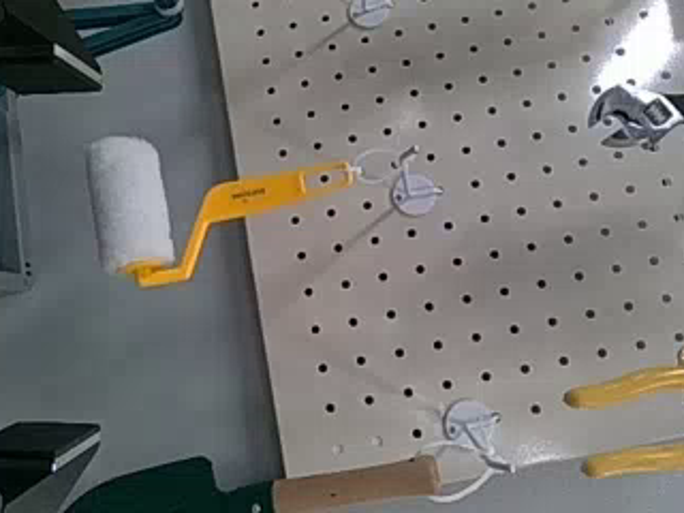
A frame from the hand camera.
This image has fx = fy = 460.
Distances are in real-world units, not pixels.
Find the distance between pixel column 345, row 246 and pixel column 605, row 110.
0.19 metres
How far away from the viewer does pixel column 234, row 127 sit?
0.38 metres
Q: distance between pixel column 482, row 80 and pixel column 452, row 154?
0.07 metres
Distance of pixel column 452, row 154 from the lens?
0.37 metres
Does the gap between the lens and pixel column 482, row 80 exceed 0.26 metres?
yep
Distance from pixel column 642, row 43 to pixel column 127, row 362?
0.50 metres
What's the camera's distance to pixel column 345, row 246?
0.36 metres
